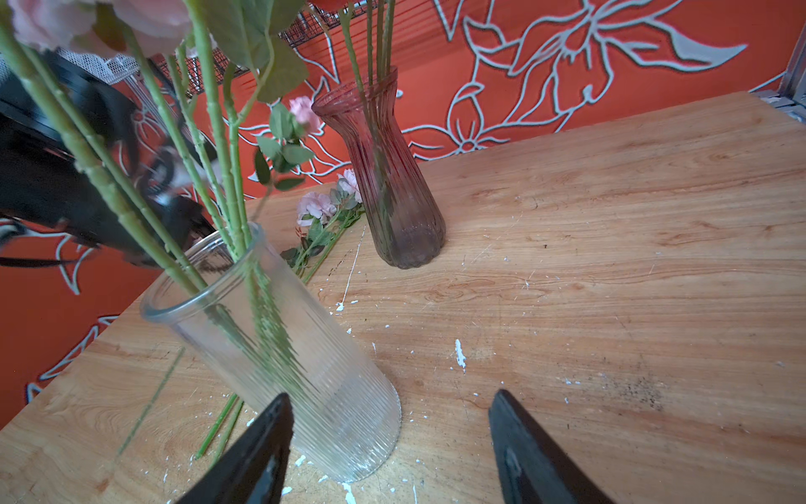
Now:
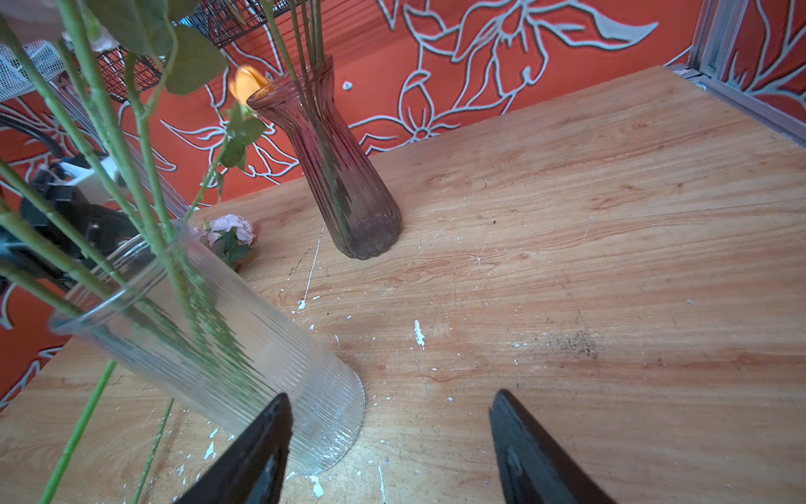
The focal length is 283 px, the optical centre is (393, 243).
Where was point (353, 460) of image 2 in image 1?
[387, 474]
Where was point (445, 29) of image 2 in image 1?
[504, 42]
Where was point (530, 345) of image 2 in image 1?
[583, 384]
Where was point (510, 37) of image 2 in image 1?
[574, 53]
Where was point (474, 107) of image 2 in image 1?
[526, 123]
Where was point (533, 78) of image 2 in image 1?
[594, 97]
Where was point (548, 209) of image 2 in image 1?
[607, 238]
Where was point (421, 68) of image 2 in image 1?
[474, 80]
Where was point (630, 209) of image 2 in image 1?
[706, 249]
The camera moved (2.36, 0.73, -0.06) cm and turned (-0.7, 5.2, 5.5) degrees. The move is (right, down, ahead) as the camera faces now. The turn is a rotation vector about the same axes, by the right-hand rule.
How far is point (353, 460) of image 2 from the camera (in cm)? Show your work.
Same point in image 1: (387, 474)
Lens distortion: small, but non-square pixels can throw off triangulation
Depth ≈ 23.1 cm
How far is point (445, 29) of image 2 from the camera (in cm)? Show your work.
Same point in image 1: (504, 42)
Lens distortion: small, but non-square pixels can throw off triangulation
Depth ≈ 48.2 cm
